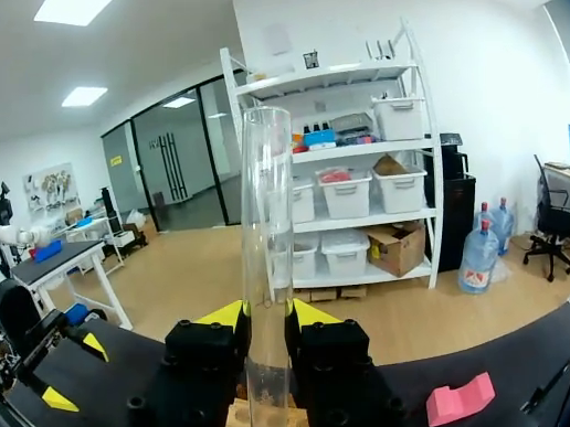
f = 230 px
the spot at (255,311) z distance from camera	0.1 m
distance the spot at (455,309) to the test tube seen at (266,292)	1.6 m
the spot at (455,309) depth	1.1 m
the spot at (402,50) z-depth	1.3 m
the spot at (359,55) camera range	1.4 m
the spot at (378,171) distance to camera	1.4 m
